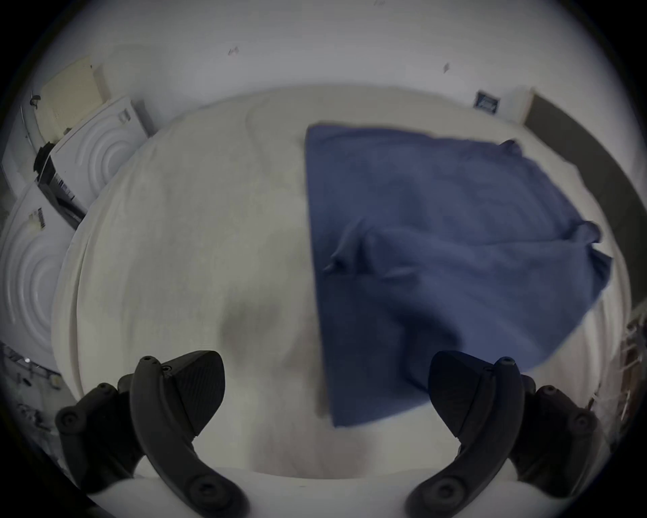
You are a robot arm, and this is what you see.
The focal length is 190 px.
Q: Now determine: the point at (x=208, y=231) or the point at (x=220, y=166), which is farther from the camera?
A) the point at (x=208, y=231)
B) the point at (x=220, y=166)
A: B) the point at (x=220, y=166)
Q: What depth does the camera see the point at (x=284, y=122) at?
A) 27.2 centimetres
B) 14.6 centimetres
A: A) 27.2 centimetres
Q: At what distance from the camera does the point at (x=204, y=168) appear?
A) 22.2 centimetres
B) 45.7 centimetres
C) 31.9 centimetres
D) 65.5 centimetres
A: A) 22.2 centimetres
Q: How long would a straight line from the point at (x=247, y=108) to the point at (x=204, y=168) be?
A) 38.9 centimetres
B) 76.7 centimetres
C) 27.7 centimetres
D) 54.6 centimetres
A: C) 27.7 centimetres
Q: Which object lies further away from the lens, the point at (x=259, y=223) or the point at (x=247, y=108)?
A) the point at (x=259, y=223)
B) the point at (x=247, y=108)
A: B) the point at (x=247, y=108)
Q: What's the distance from my viewpoint to the point at (x=190, y=115)?
A) 44.4 centimetres
B) 29.3 centimetres
A: A) 44.4 centimetres
Q: Estimate the true distance between the point at (x=259, y=223) and the point at (x=190, y=115).
A) 144.8 centimetres
B) 69.7 centimetres
A: B) 69.7 centimetres
